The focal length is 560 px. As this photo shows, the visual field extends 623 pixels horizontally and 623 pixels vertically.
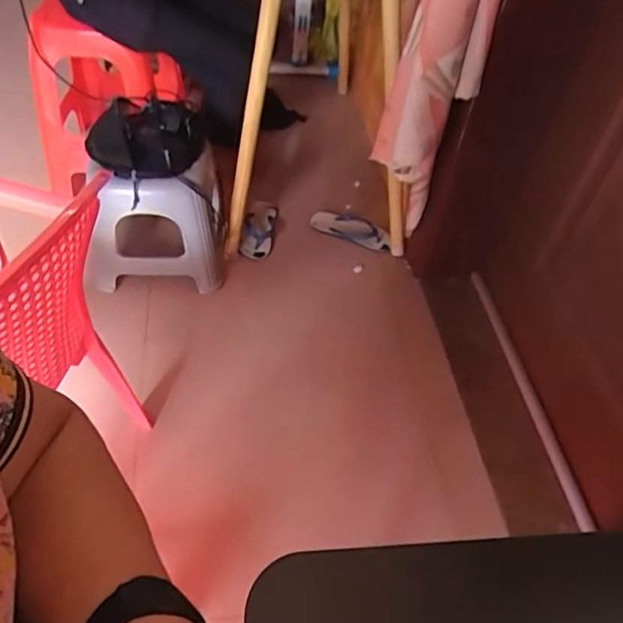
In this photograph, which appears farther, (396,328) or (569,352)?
(396,328)

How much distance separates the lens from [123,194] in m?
1.17

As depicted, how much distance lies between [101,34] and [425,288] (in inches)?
39.65

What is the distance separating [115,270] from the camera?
4.246 feet

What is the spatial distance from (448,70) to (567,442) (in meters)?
0.91

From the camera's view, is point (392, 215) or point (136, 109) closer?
point (136, 109)

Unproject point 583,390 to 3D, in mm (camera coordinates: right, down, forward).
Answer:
(627, 183, 1293)

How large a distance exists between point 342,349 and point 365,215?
45.0 cm

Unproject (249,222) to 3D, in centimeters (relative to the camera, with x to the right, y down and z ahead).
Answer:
(-16.7, -24.0, 151.3)

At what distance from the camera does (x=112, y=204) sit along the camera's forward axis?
119.1 centimetres

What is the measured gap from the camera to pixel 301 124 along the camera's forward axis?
1861 millimetres

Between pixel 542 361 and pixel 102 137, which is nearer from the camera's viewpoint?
pixel 102 137

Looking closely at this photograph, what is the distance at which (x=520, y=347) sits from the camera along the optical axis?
4.584 ft

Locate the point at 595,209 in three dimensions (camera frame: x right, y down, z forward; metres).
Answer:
(0.498, -0.178, 0.983)

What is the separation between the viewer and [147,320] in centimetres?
138.9

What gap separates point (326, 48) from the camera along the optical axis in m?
2.05

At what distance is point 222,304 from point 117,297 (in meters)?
0.27

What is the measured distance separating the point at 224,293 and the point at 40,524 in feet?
3.88

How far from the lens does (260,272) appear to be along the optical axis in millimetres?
1507

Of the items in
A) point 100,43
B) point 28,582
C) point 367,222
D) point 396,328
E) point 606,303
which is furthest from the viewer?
point 367,222

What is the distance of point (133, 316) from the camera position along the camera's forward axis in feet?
4.52

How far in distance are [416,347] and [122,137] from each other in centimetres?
85.9

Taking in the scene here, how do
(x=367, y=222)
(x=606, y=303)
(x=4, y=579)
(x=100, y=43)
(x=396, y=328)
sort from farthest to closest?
(x=367, y=222)
(x=396, y=328)
(x=100, y=43)
(x=606, y=303)
(x=4, y=579)
